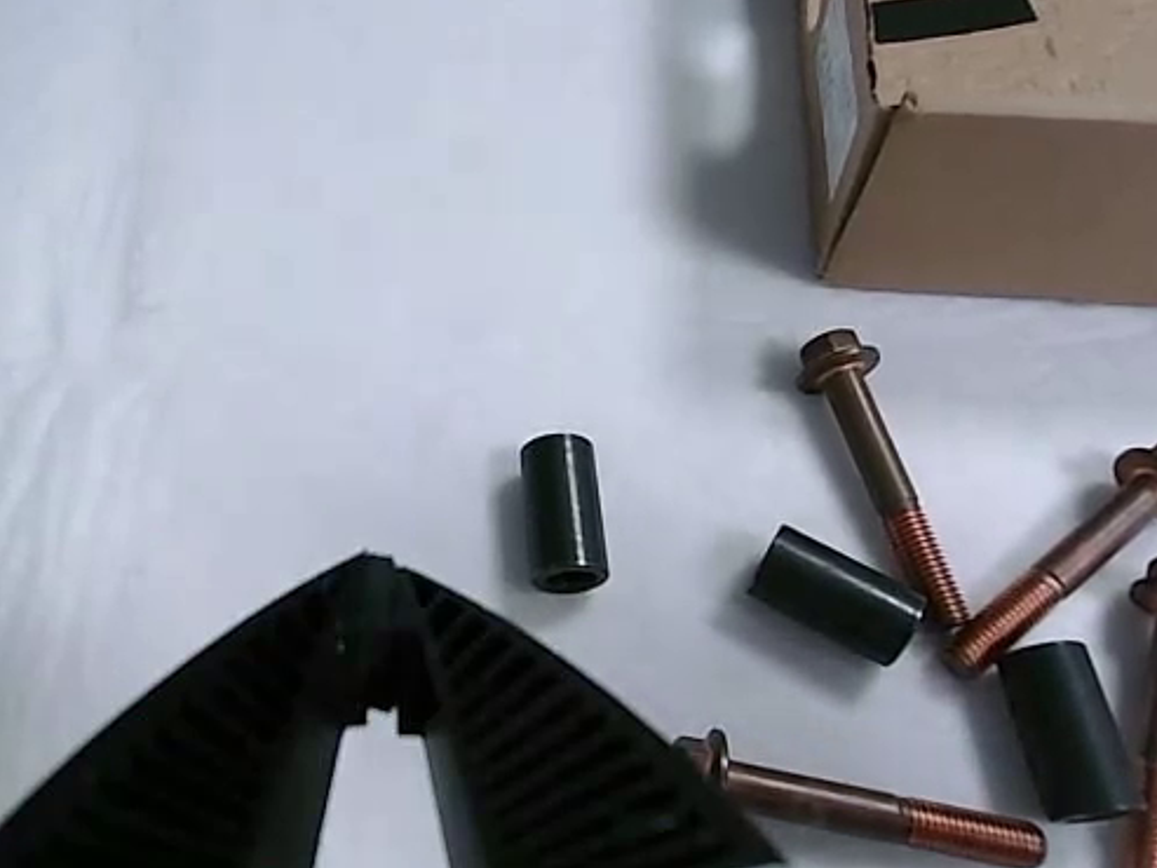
Prompt: How far does the lone upright sleeve lie from the point of view of this shot?
A) 6.7 inches
B) 9.7 inches
Response: B) 9.7 inches

Prompt: What is the length of the lone upright sleeve at its widest or tallest, whichever is longer?
A) 1.5 inches
B) 2.4 inches
C) 3.8 inches
D) 0.9 inches
Response: A) 1.5 inches

Prompt: Quick check: width of the lone upright sleeve?
A) 1.5 inches
B) 0.7 inches
Response: B) 0.7 inches

Prompt: Estimate the distance between the camera and the box.
A) 9.7 inches
B) 3.6 inches
C) 5.9 inches
D) 16.0 inches
Response: A) 9.7 inches

